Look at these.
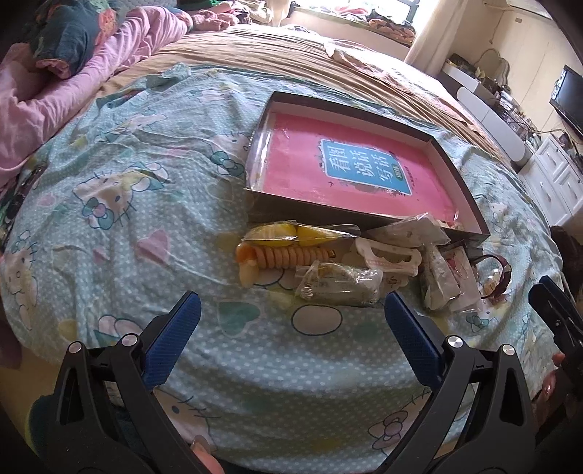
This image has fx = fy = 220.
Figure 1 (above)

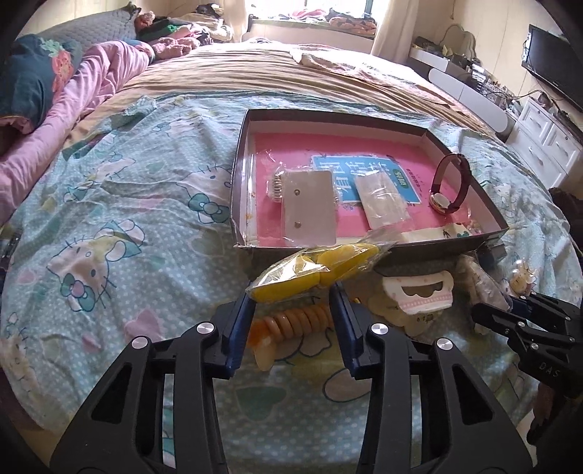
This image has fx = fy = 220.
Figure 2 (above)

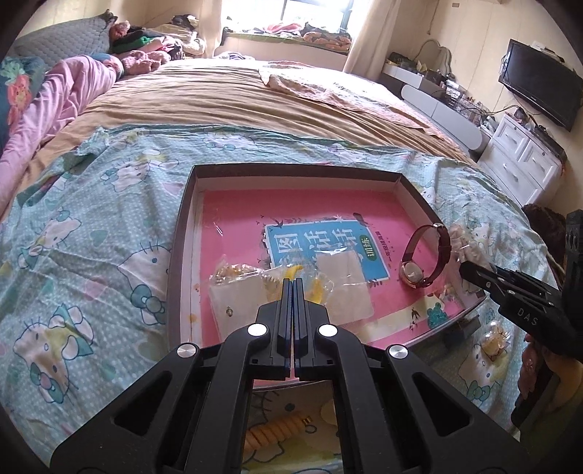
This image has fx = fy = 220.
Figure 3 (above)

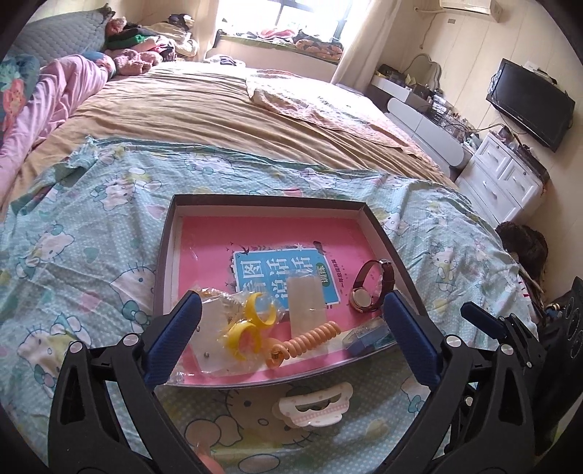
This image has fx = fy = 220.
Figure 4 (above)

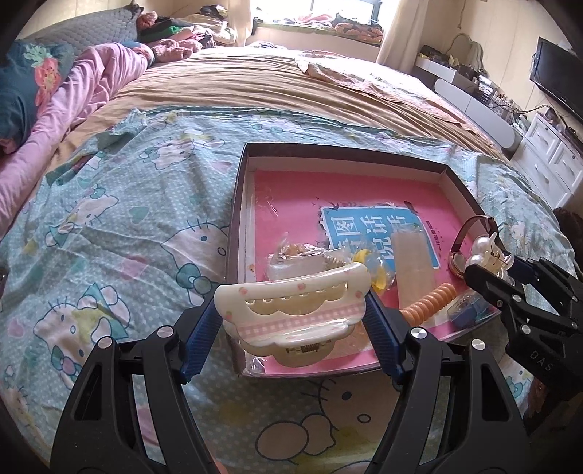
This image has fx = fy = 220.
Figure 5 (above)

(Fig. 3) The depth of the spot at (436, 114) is 143.8 cm.
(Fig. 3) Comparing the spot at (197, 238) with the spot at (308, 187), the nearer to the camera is the spot at (197, 238).
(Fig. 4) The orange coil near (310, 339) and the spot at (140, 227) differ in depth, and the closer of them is the orange coil near (310, 339).
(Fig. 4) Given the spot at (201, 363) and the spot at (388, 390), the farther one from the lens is the spot at (388, 390).
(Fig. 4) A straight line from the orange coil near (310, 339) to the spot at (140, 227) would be 25.3 cm long.
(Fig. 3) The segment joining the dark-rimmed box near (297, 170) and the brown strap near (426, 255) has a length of 20.2 cm.
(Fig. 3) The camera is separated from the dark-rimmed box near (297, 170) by 27.7 cm.
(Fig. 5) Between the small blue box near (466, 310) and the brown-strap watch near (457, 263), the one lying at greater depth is the brown-strap watch.
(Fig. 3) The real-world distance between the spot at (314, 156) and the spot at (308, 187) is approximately 11.0 cm.
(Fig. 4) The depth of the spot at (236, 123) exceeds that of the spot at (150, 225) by 27.1 cm.
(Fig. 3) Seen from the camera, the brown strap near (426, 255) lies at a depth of 25.6 cm.
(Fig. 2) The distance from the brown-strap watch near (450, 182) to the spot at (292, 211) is 27.2 cm.
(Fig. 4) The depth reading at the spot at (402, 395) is 19.2 cm.
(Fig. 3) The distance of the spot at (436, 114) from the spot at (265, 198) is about 199.1 cm.
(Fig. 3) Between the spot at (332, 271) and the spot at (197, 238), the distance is 13.6 cm.
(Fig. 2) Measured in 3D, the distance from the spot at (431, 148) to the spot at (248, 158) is 29.8 cm.
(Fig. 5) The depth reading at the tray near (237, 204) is 18.4 cm.
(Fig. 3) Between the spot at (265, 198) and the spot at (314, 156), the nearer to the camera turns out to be the spot at (265, 198).
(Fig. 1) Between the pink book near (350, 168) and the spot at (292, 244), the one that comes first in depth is the spot at (292, 244).
